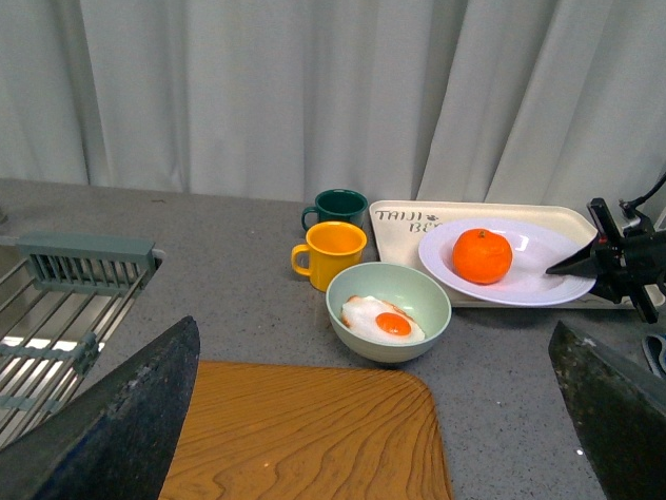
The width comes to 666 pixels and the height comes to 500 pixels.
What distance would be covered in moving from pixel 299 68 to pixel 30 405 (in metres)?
0.55

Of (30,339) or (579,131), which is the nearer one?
(30,339)

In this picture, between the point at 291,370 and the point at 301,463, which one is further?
the point at 291,370

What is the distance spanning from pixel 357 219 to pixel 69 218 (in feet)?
1.55

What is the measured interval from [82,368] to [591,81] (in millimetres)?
795

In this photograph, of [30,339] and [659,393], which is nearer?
[659,393]

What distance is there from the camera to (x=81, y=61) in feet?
2.17

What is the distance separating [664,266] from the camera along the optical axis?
0.45m

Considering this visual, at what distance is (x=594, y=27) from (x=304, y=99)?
422 mm

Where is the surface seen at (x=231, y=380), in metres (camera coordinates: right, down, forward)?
(-0.099, 0.127, 0.409)

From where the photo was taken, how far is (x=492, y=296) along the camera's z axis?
1.668 feet

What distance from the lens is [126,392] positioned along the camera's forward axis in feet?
0.23

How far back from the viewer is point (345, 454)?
1.144ft

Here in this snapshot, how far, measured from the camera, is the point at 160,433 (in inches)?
3.18

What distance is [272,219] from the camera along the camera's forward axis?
70.1cm

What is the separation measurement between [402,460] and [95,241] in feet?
1.70

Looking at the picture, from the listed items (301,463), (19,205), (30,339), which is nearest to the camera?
(301,463)

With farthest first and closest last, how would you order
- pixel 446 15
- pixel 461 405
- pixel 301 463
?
1. pixel 446 15
2. pixel 461 405
3. pixel 301 463

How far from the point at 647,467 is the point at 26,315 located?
2.277 feet

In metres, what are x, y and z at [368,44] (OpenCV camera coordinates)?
(0.051, -0.297, 0.611)

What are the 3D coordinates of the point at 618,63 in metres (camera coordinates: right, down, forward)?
(0.415, -0.271, 0.611)

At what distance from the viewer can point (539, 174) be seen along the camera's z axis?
2.331 ft

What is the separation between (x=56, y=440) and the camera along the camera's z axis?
6.1 centimetres
